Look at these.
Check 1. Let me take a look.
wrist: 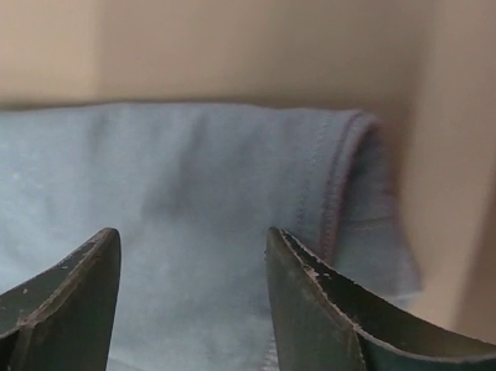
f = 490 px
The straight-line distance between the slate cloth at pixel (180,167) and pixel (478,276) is 3.9 inches.
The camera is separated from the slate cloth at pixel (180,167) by 6.3 inches.
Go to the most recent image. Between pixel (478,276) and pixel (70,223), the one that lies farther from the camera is pixel (70,223).
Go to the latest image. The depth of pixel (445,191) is 5.8 inches.
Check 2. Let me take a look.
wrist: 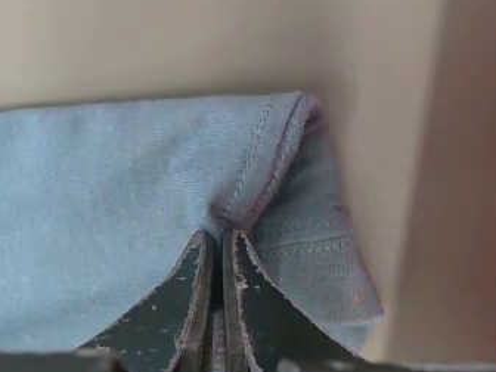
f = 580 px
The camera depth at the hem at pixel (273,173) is 5.9 inches.
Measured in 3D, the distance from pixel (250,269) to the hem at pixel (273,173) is 1.6 inches.
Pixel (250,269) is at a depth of 4.5 inches.
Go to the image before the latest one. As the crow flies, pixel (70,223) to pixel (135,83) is 2.3 inches.
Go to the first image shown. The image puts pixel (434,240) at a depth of 6.0 inches.
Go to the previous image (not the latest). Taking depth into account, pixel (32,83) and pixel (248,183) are 3.4 inches apart.
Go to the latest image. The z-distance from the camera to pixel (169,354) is 2.9 inches.
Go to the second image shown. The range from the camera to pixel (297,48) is 6.0 inches.
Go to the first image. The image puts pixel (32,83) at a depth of 6.6 inches.
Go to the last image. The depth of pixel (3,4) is 6.3 inches.
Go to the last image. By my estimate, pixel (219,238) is 5.9 inches from the camera.
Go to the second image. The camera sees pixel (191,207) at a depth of 6.0 inches.
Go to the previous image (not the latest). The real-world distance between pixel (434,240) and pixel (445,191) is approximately 0.6 inches.
